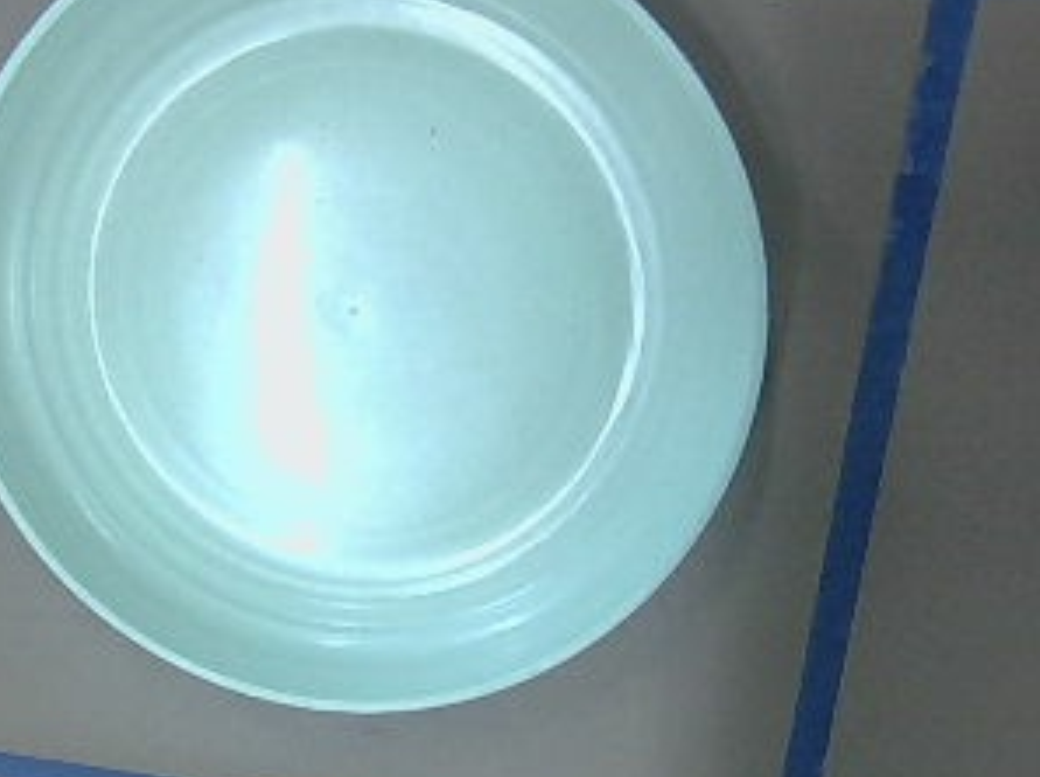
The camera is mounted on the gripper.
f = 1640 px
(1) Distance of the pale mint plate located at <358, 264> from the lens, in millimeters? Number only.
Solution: 398
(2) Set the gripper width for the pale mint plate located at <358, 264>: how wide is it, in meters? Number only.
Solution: 0.195
